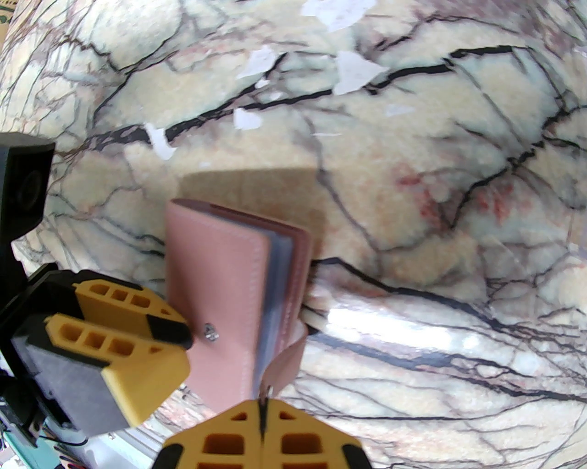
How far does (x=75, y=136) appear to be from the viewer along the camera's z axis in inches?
7.94

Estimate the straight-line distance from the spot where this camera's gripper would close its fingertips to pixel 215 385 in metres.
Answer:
0.061

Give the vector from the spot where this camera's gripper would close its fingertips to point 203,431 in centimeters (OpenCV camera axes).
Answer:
(-1.8, 0.1, -2.5)

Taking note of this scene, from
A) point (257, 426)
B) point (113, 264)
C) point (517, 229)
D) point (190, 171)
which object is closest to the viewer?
point (257, 426)

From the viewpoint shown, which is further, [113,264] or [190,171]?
[113,264]

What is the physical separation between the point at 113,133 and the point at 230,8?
0.368 ft

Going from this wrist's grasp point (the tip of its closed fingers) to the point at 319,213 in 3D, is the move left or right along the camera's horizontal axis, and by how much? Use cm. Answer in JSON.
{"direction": "right", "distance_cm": 2.2}

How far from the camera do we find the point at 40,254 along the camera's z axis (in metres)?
0.266

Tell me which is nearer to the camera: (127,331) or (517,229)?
(517,229)

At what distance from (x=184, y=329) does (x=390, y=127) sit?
0.416 feet

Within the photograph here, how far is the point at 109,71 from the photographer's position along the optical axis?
174 millimetres

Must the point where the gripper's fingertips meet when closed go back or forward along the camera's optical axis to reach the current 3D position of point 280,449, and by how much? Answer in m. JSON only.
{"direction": "back", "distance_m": 0.032}

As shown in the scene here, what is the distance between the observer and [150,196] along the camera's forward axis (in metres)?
0.175

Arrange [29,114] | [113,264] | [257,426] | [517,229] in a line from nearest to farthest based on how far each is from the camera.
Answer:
[257,426] < [517,229] < [113,264] < [29,114]

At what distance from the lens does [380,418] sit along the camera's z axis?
139 mm

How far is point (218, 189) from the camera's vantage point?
15.3 centimetres

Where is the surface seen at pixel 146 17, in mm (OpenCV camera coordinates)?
(-79, -147, 152)

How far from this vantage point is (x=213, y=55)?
0.457 feet

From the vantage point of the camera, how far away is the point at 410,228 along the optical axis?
11.8 centimetres

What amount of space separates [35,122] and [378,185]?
1.079ft

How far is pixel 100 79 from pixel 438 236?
23.6cm

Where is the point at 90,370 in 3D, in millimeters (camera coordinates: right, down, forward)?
(-64, 50, 91)

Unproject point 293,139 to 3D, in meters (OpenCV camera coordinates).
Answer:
(0.013, -0.043, 0.132)

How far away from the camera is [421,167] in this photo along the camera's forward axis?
111mm

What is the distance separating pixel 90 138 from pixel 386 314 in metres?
0.225

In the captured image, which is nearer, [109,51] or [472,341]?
[472,341]

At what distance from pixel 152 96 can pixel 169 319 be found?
0.127 metres
